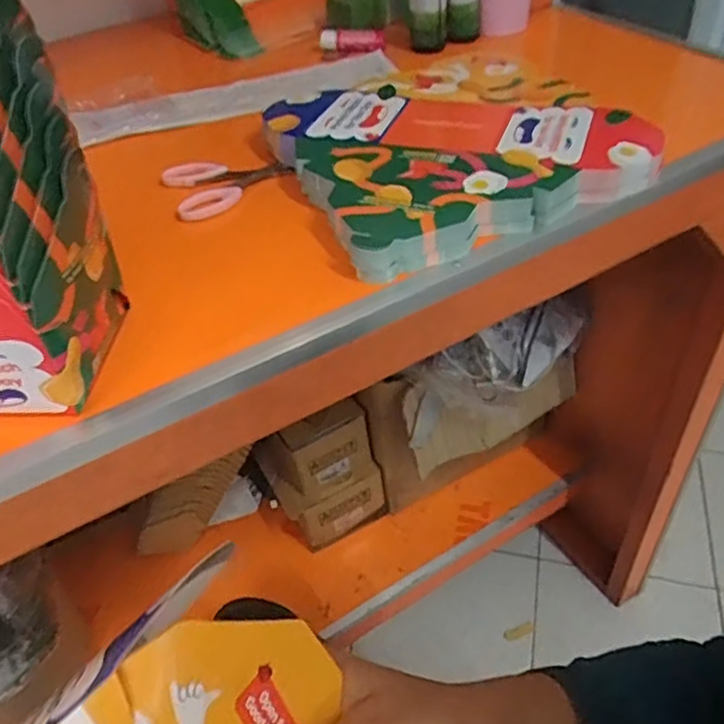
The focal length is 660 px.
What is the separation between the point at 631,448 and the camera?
1.017m

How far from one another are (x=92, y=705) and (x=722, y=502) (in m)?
1.394

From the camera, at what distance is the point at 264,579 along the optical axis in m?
1.002

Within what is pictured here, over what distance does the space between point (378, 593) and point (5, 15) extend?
0.871 metres

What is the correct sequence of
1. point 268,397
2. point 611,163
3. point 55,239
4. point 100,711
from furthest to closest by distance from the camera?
point 611,163 → point 268,397 → point 55,239 → point 100,711

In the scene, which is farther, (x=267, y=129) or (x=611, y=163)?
(x=267, y=129)

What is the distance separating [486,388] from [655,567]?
553mm

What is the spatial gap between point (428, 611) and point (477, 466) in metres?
0.273

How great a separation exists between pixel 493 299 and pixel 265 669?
30.0 cm

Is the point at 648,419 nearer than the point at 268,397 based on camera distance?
No

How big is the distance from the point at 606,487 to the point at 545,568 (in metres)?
0.204

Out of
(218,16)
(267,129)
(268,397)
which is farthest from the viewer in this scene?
(218,16)

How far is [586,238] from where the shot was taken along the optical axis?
46.9 centimetres

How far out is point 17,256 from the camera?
28.4 cm

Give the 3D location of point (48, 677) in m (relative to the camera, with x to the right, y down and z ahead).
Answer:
(-0.448, 0.452, 0.946)

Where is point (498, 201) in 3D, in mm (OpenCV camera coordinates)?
(89, -104, 429)

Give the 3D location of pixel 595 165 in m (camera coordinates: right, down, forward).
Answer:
(0.158, -0.133, 0.447)

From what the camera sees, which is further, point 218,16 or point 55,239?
point 218,16

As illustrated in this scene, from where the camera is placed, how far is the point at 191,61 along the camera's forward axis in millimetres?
857

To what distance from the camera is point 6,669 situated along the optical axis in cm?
69.2

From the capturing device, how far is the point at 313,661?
23.5cm

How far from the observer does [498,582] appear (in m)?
1.176

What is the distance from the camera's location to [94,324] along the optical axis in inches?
13.93
